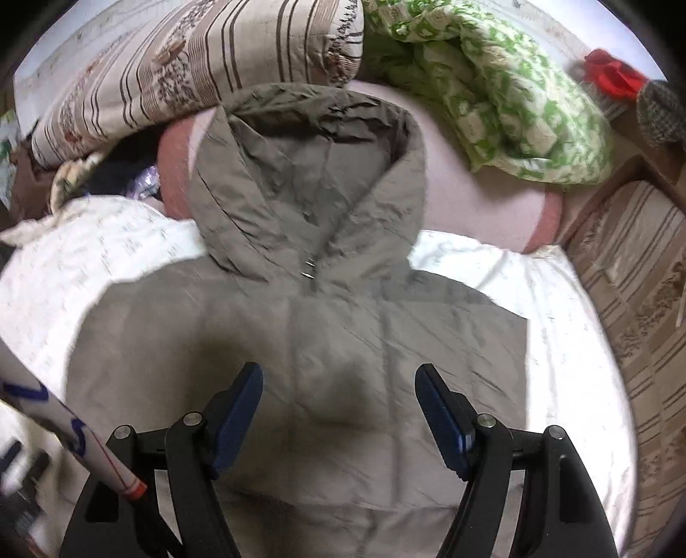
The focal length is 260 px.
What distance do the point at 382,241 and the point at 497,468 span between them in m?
0.250

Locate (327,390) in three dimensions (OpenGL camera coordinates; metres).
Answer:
(-0.008, -0.065, -0.175)

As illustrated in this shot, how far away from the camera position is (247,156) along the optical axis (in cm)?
26.2

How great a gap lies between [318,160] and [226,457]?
1.079ft

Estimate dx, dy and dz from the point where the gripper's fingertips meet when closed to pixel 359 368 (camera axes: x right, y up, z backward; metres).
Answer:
(0.013, -0.016, -0.057)

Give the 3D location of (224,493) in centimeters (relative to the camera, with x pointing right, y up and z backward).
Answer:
(-7.4, -12.7, -12.3)

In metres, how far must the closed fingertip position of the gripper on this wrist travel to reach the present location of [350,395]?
0.055

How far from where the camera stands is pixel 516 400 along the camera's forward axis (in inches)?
7.28

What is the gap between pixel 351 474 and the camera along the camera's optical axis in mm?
143

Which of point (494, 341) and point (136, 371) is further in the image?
point (494, 341)

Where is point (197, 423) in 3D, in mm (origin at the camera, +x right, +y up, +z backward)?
(-42, -38, -64)

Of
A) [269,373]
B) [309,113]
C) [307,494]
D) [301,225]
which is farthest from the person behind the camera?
[301,225]

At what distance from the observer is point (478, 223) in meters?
0.393

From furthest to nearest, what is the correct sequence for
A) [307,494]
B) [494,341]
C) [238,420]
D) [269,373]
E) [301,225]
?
1. [301,225]
2. [494,341]
3. [269,373]
4. [307,494]
5. [238,420]

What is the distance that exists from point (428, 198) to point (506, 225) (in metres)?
0.166

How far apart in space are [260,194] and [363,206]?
10.8cm

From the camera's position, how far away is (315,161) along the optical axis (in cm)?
30.5

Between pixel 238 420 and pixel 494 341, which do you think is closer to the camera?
pixel 238 420

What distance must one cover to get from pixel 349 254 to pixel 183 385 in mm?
197

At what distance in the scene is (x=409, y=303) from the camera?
229 mm

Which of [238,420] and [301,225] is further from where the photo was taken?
[301,225]

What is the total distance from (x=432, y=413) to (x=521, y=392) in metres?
0.178

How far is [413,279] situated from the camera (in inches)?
11.75

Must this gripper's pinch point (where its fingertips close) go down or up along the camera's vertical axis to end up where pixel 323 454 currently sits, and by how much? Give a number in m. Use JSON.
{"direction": "down", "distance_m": 0.065}

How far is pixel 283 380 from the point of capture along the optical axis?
176 mm

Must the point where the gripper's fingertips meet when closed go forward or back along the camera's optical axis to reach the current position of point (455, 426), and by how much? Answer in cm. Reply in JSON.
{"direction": "back", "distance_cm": 6.3}

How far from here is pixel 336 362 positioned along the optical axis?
7.40 inches
